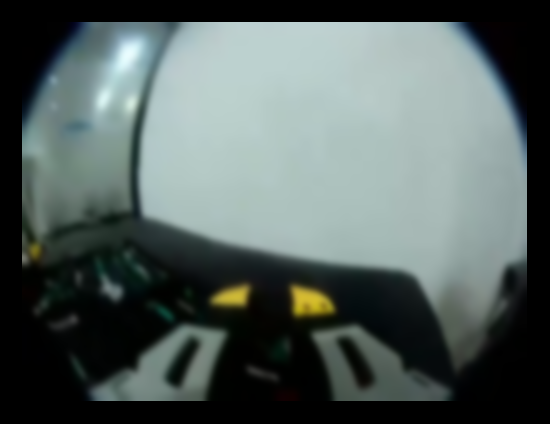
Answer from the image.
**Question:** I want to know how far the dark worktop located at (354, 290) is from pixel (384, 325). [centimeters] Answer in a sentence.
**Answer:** The straight-line distance between the dark worktop located at (354, 290) and pixel (384, 325) is 10.7 centimeters.

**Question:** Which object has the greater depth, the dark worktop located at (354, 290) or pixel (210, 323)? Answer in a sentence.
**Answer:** Given the dark worktop located at (354, 290) and pixel (210, 323), the farther one from the lens is the dark worktop located at (354, 290).

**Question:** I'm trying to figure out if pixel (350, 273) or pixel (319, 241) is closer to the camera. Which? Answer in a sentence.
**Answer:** Out of pixel (350, 273) and pixel (319, 241), closest to the camera is pixel (350, 273).

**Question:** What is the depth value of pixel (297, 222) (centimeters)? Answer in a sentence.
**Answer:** The depth at pixel (297, 222) is 41.5 centimeters.

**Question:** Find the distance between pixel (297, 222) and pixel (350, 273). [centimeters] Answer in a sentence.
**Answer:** Between pixel (297, 222) and pixel (350, 273), the distance is 18.1 centimeters.

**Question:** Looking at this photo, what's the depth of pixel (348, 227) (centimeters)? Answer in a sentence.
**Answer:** Looking through the camera, pixel (348, 227) is about 36.7 centimeters away.

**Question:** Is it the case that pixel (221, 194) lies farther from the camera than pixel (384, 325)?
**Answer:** yes

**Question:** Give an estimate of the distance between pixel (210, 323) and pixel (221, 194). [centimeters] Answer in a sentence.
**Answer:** The distance of pixel (210, 323) from pixel (221, 194) is about 46.2 centimeters.

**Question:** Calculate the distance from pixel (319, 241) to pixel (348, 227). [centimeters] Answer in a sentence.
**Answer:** Measured point to point, pixel (319, 241) and pixel (348, 227) are 8.2 centimeters apart.

